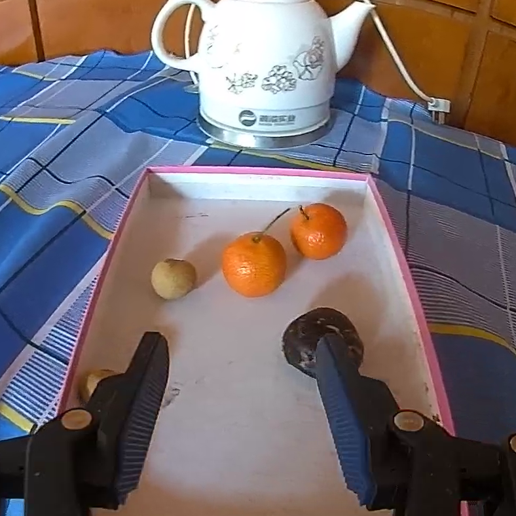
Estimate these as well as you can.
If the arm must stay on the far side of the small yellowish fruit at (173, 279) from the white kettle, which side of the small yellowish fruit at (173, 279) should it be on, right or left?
left
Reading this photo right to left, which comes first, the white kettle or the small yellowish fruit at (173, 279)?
the white kettle
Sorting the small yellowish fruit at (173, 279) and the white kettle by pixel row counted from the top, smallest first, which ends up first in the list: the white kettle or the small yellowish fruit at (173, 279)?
the white kettle
